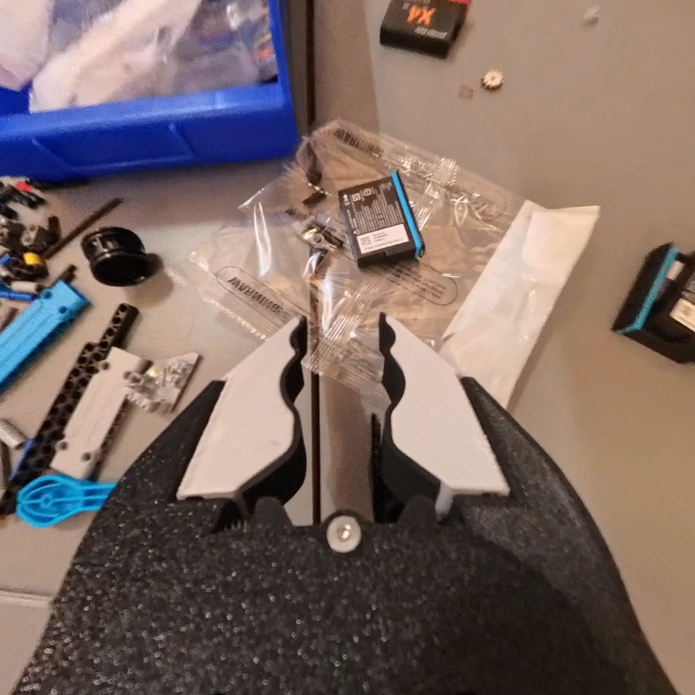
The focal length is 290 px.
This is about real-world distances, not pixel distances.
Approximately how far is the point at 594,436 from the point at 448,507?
5.76 inches

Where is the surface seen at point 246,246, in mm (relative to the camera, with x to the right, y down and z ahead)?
(-66, -66, 191)

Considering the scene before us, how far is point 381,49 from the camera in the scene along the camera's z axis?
215 mm

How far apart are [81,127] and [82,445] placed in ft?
0.559

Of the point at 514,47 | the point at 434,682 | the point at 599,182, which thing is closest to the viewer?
the point at 434,682

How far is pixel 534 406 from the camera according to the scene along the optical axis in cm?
16.2

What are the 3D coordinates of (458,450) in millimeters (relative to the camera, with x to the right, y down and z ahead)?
(27, 25, 70)

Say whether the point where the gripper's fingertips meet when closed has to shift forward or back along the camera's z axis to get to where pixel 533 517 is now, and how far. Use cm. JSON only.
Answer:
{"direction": "back", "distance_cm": 9.5}

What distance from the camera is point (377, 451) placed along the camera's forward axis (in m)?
0.161

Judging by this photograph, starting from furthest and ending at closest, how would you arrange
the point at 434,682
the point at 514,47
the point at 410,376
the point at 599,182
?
the point at 514,47 > the point at 599,182 > the point at 410,376 > the point at 434,682

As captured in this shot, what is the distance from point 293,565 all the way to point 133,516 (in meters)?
0.035

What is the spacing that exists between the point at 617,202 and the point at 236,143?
23.4 centimetres

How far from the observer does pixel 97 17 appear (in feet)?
0.484

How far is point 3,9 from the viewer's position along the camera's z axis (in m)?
0.150

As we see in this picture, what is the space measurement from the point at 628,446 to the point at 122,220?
0.336 m

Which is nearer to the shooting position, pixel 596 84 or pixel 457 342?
pixel 457 342

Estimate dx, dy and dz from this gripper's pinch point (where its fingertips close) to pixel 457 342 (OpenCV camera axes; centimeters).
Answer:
(6.5, 1.2, 1.9)

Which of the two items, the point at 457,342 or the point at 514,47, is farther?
the point at 514,47

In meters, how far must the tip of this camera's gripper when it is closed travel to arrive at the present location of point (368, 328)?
0.027

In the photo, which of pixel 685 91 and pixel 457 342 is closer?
pixel 457 342

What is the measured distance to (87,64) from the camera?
14.8 centimetres

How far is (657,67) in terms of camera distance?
0.653 ft

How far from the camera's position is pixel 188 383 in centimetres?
17.5

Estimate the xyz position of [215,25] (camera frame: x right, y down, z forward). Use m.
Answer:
(-0.091, -0.221, 0.200)

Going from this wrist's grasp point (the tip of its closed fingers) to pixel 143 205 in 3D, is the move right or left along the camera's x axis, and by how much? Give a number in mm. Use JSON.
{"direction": "left", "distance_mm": 139}

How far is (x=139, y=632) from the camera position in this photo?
4.1 centimetres

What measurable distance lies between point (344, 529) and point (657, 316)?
19.3cm
